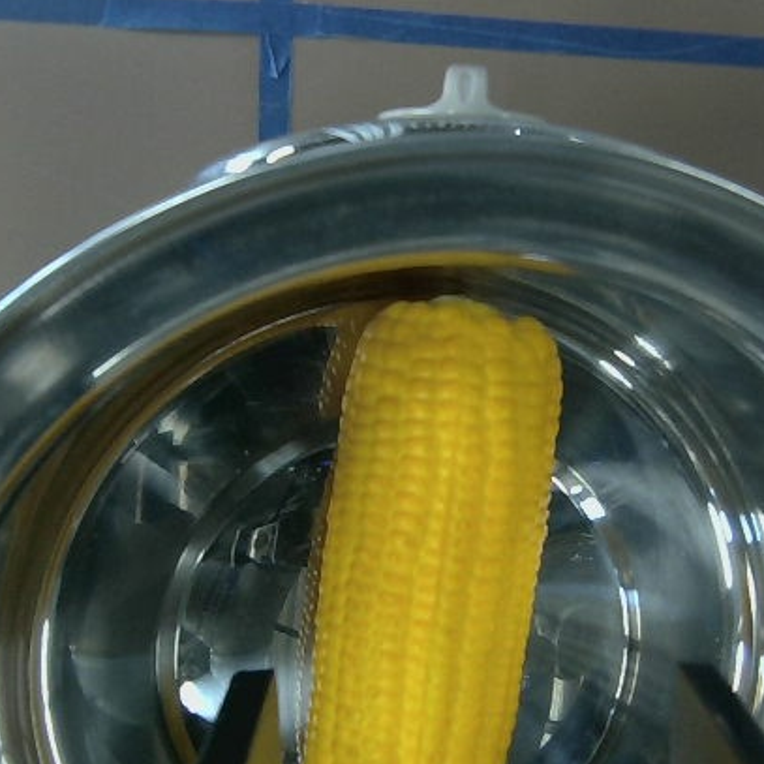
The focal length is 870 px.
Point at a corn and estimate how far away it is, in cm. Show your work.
Location: (438, 513)
Opposite edges: (319, 559), (534, 593)
Size in pixels = √((534 - 319)² + (593 - 559)²) = 218 px
Actual size ≈ 5.0 cm
Depth = focal length × actual size / size in pixels = 870 × 5.0 / 218 = 20.0 cm
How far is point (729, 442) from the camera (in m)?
0.21
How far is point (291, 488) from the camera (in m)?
0.23
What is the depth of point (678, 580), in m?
0.24
